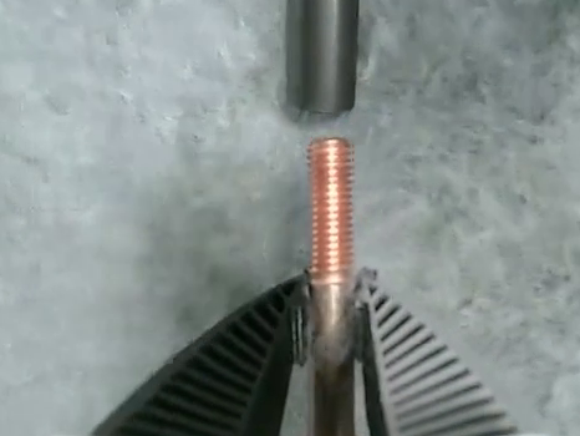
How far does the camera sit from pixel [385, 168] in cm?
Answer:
16.6 cm
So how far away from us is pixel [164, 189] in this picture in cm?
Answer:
20.3 cm
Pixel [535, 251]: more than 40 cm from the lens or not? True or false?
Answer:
false
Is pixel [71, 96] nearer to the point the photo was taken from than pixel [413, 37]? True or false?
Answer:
false
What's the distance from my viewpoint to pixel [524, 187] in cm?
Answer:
15.1 cm
